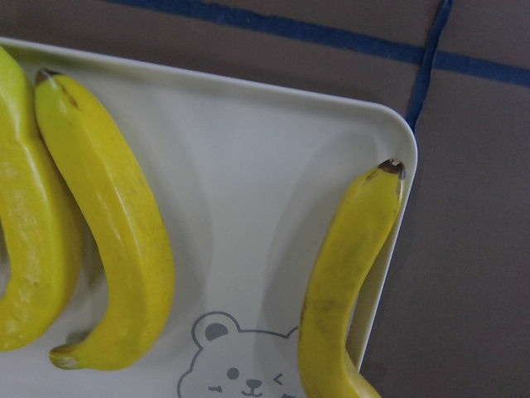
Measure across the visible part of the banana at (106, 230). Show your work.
Physical size ≈ 17.1 cm
Opposite edges: (99, 102), (115, 369)
Size in the image = √((115 − 99)² + (369 − 102)²) = 267 px
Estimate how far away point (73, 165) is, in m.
0.204
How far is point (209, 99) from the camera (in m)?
0.230
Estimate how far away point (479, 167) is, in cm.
25.2
